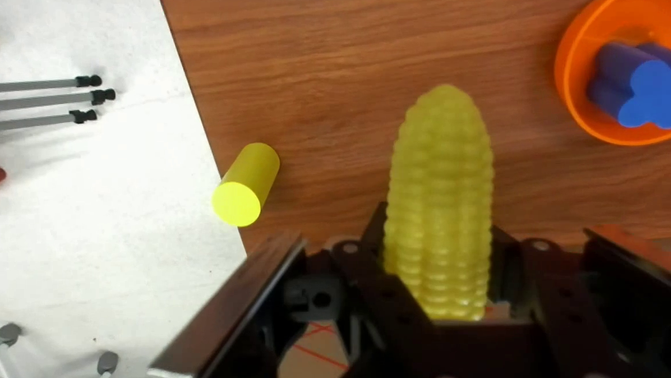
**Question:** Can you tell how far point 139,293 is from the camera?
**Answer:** The depth is 1382 millimeters.

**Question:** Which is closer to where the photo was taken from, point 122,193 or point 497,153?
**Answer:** The nearer one is point 497,153.

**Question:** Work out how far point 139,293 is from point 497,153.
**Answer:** approx 1376 millimeters

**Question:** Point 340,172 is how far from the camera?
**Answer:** Looks like 298 millimeters.

